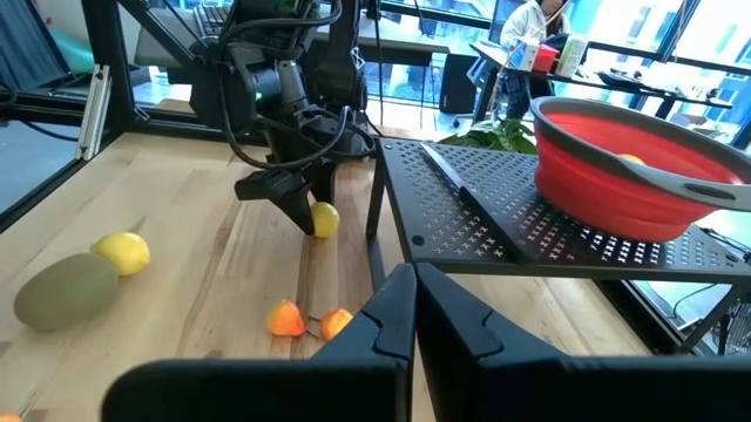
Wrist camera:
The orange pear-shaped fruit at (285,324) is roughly 3.1 centimeters across.
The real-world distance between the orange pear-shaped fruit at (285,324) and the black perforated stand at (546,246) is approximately 23.6 centimeters.
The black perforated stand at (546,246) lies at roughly 30.6 centimeters from the camera.
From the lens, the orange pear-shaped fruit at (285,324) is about 34.7 centimeters away.
